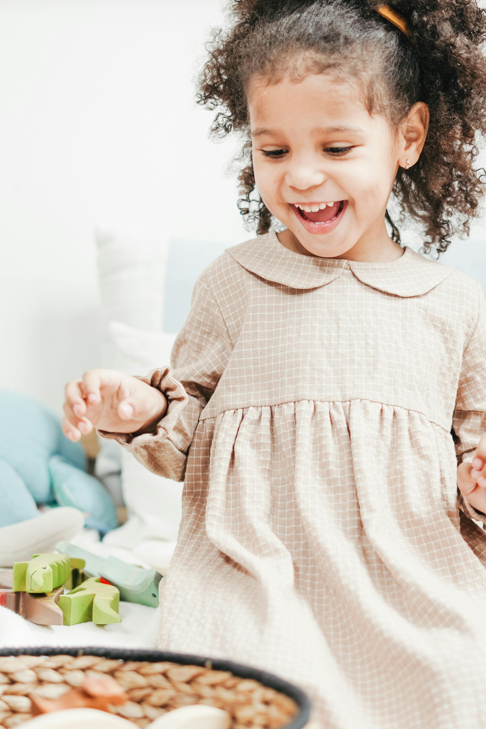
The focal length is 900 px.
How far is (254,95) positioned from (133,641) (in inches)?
20.3

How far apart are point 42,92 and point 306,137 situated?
800 millimetres

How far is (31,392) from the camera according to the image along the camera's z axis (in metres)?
1.46

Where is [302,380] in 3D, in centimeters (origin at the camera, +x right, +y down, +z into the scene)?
(5, 1, 81)

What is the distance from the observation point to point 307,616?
71 cm

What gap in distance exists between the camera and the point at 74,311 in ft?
4.81

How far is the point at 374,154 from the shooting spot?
814mm

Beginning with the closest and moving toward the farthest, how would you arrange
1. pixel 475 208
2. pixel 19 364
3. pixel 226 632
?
pixel 226 632 → pixel 475 208 → pixel 19 364

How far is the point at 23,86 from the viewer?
1449 mm

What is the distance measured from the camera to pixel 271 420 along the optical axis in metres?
0.82

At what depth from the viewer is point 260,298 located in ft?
2.81

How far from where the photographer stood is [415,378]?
2.70ft

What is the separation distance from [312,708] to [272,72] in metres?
0.56

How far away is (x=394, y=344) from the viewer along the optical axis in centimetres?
83

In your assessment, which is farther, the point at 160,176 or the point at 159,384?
the point at 160,176

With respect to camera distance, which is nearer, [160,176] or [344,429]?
[344,429]

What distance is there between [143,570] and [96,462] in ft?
1.41

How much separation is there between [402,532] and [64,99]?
3.24 feet

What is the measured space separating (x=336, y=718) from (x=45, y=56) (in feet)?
3.88

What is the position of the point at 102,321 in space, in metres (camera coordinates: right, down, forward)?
(-0.21, -0.06, 1.33)

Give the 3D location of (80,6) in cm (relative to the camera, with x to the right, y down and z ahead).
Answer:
(-26, -58, 145)

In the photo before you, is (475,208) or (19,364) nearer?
(475,208)

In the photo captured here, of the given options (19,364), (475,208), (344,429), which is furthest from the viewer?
(19,364)
